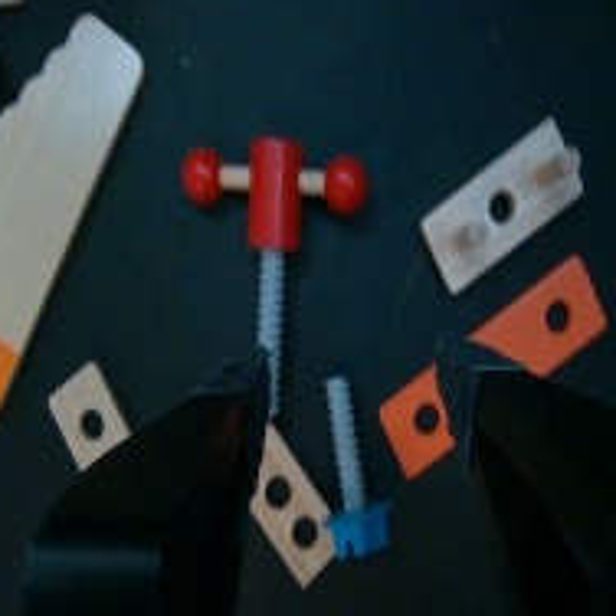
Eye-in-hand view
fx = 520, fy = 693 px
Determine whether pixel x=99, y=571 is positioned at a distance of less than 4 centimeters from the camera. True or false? false
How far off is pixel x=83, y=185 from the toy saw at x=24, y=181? roughly 2.9 centimeters
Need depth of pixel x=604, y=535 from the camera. roughly 7.1 centimeters
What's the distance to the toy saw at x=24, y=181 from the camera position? roughly 25.0 centimeters
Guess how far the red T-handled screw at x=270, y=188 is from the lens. roughly 22.7 centimeters
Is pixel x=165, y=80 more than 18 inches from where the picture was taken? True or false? false
